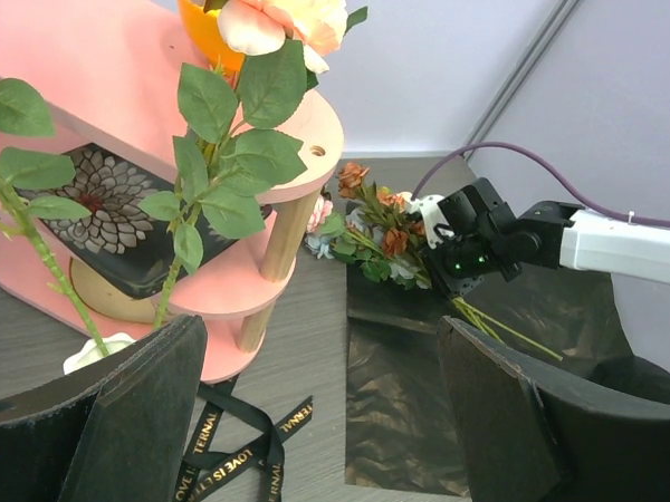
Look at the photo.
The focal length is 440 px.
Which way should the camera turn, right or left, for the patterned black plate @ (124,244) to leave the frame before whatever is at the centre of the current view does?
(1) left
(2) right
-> 2
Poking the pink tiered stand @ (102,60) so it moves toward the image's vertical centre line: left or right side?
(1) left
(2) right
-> 1
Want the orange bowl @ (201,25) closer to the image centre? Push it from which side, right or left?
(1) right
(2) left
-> 2
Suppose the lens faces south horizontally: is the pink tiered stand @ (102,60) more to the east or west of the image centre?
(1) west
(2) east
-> 2
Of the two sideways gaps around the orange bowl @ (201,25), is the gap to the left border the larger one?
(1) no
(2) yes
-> 1
